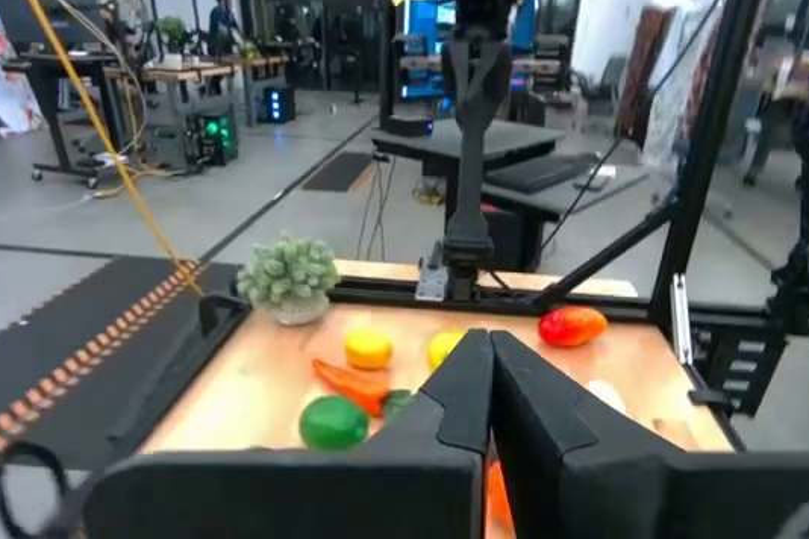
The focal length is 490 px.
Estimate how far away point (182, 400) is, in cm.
64.4
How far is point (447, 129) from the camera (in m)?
1.663
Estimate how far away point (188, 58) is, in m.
4.840
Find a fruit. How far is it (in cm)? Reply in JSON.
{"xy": [334, 423], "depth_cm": 55.6}
